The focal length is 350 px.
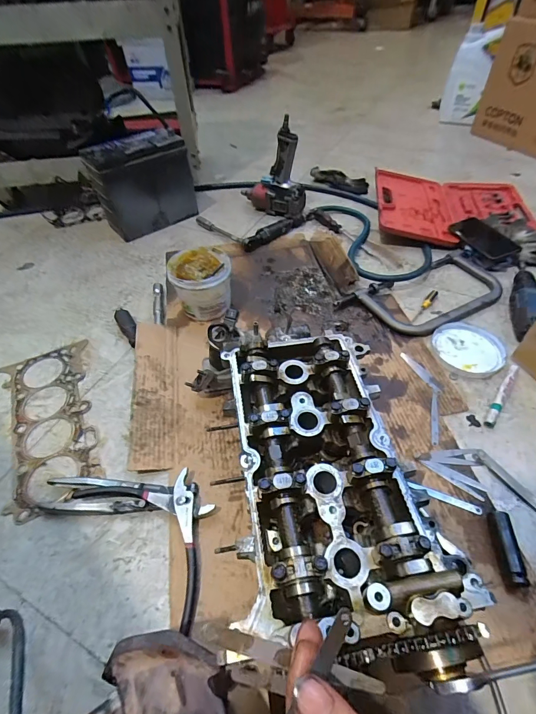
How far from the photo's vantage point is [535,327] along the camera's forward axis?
558 mm

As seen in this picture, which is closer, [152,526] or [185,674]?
[185,674]

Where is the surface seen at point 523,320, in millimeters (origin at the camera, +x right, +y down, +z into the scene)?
(477, -69, 650)

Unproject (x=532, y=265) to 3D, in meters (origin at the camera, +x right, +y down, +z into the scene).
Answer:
(0.605, -0.209, 0.796)

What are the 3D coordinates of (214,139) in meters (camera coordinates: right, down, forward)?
(-0.203, -0.827, 1.324)

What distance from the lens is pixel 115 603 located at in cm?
41.5

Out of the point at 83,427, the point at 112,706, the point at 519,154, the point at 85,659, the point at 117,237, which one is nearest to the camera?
the point at 112,706

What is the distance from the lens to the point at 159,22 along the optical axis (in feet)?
2.59

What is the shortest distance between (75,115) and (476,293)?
1.07m

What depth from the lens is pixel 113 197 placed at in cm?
85.9

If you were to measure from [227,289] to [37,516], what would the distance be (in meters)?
0.47

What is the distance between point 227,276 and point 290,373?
0.28m

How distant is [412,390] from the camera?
1.920 feet

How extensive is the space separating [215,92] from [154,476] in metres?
2.02

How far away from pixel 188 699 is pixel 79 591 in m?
0.22

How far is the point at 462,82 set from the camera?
1424mm

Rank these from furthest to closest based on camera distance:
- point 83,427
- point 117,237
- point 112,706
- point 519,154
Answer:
point 519,154
point 117,237
point 83,427
point 112,706

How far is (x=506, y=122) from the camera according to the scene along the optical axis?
1.28 metres

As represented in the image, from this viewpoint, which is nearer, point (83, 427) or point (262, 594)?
point (262, 594)

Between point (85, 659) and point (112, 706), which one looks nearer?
point (112, 706)

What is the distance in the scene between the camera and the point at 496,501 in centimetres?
47.0

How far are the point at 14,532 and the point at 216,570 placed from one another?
0.933 feet

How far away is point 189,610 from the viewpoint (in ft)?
1.30
